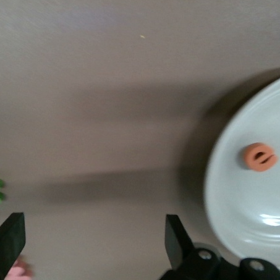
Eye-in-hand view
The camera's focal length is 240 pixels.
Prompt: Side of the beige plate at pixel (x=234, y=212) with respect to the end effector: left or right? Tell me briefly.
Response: The beige plate at pixel (x=234, y=212)? right.

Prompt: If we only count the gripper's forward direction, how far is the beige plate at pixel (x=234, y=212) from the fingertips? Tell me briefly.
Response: About 6.4 cm along the axis.

